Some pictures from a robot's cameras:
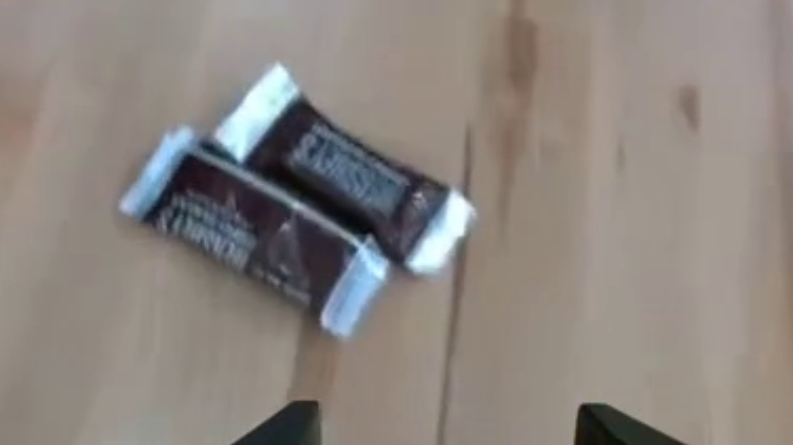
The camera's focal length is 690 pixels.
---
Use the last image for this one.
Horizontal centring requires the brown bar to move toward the right.
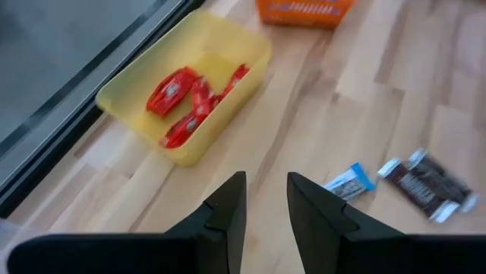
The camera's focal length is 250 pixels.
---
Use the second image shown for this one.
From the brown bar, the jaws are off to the left as seen in the photo.
